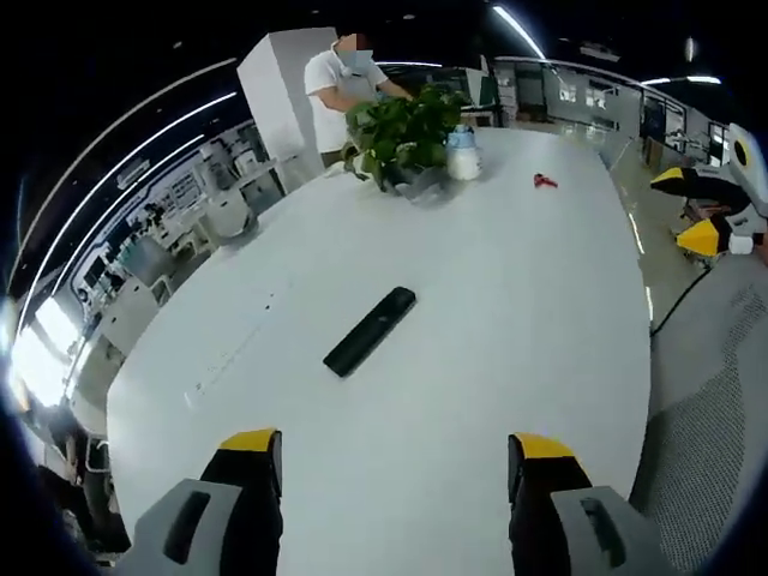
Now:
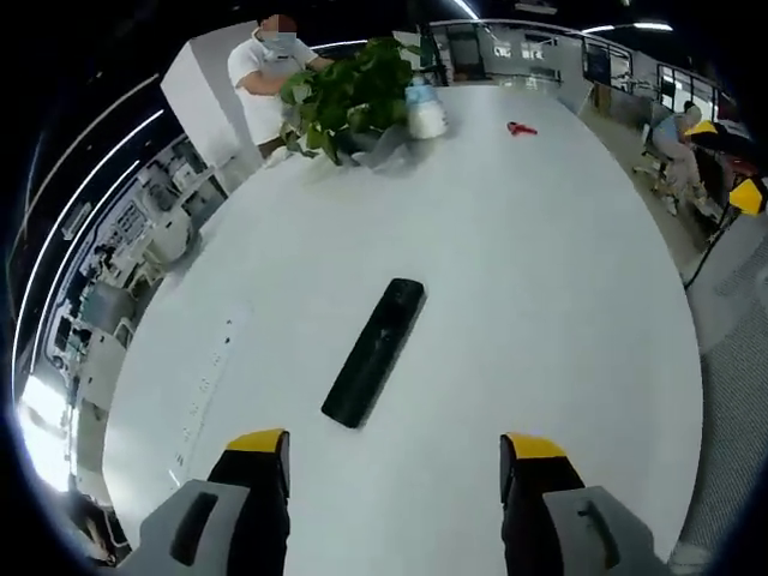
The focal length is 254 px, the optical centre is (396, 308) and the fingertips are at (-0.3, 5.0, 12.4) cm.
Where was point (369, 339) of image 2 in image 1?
[369, 321]
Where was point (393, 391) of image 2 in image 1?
[375, 359]
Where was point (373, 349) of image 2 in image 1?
[370, 329]
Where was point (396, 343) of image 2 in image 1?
[386, 328]
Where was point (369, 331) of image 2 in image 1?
[370, 316]
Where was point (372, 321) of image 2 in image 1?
[375, 310]
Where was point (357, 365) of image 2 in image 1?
[356, 337]
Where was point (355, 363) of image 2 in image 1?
[355, 335]
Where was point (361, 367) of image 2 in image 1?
[358, 340]
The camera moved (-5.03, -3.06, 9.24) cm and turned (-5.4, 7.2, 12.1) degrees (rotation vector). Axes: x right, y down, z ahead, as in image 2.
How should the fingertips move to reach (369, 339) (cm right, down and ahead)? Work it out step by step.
Match in image 1: (369, 321)
Lens distortion: small
With the camera's turn undone = (369, 321) rotated by (5.4, -7.2, -12.1) degrees = (337, 306)
Parallax in y = 306 − 339 = -33 px
Pixels from centre = 306 − 308 = -2 px
Depth = (focal length × move down − pixels from centre × move ahead) ÷ parallax = (254 × (-3.06) − (-2) × 9.24) ÷ (-33) = (-777.24 − (-18.48)) ÷ (-33) = -758.76 ÷ (-33) = 23.0 cm
Right of the camera = (x − centre x) × depth ÷ focal length = (369 − 396) × 23.0 ÷ 254 = -2.4 cm
Down from the camera = (y − centre y) × depth ÷ focal length = (339 − 308) × 23.0 ÷ 254 = 2.8 cm
Offset = (right, down, depth) − fingertips = (-2.4, 2.8, 23.0) − (-0.3, 5.0, 12.4) = (-2.1, -2.2, 10.6) cm
Between the fingers? no
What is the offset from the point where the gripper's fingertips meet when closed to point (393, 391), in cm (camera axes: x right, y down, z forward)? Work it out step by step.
Match in image 1: (375, 359)
Lens distortion: small
With the camera's turn undone = (375, 359) rotated by (5.4, -7.2, -12.1) degrees = (352, 342)
Parallax in y = 342 − 391 = -49 px
Pixels from centre = 342 − 308 = 34 px
Depth = (focal length × move down − pixels from centre × move ahead) ÷ parallax = (254 × (-3.06) − 34 × 9.24) ÷ (-49) = (-777.24 − 314.16) ÷ (-49) = -1091.4 ÷ (-49) = 22.3 cm
Right of the camera ≈ -0.3 cm
Down from the camera ≈ 7.6 cm
Offset = (right, down, depth) − fingertips = (-0.3, 7.6, 22.3) − (-0.3, 5.0, 12.4) = (0.0, 2.6, 9.9) cm
Between the fingers? no
